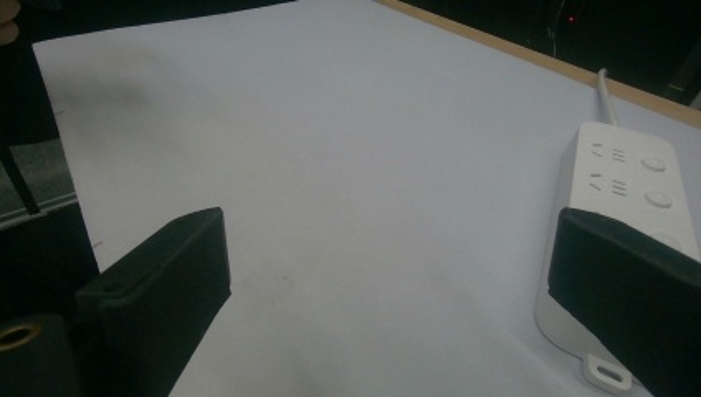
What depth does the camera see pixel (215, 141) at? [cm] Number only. 31.1
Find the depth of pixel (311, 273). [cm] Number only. 21.5
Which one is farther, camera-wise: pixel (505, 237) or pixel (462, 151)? pixel (462, 151)
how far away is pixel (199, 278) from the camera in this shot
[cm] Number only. 7.7
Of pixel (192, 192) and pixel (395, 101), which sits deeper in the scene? pixel (395, 101)
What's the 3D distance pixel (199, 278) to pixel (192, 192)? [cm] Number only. 20.5
